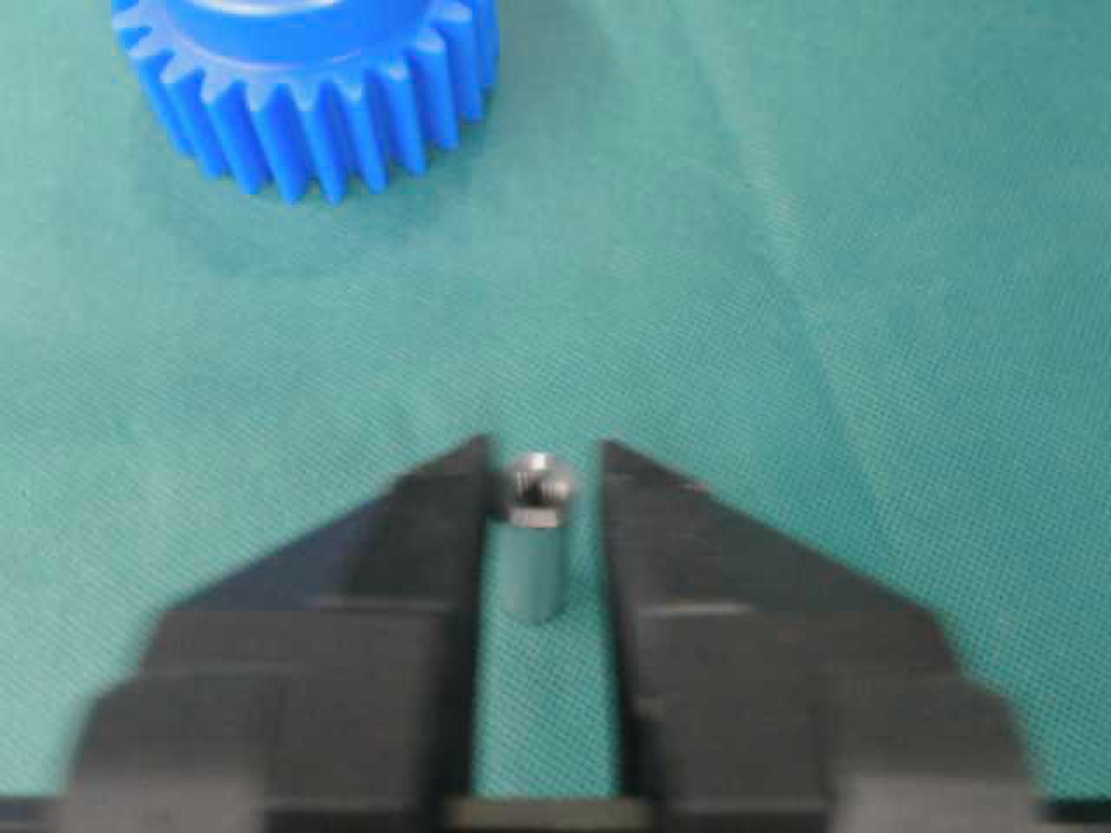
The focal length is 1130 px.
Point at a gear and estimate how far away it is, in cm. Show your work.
Position in the image: (306, 80)
Edge pixels: (150, 101), (481, 101)
Apparent size = 481 − 150 = 331 px
Actual size ≈ 6.8 cm
Distance from the camera = focal length × actual size ÷ apparent size = 1130 × 6.8 ÷ 331 = 23.2 cm
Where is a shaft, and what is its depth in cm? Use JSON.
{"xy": [537, 537], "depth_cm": 15.9}
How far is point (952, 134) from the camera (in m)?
0.246
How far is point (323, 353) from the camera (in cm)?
22.4
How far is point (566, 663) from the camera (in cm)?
19.5
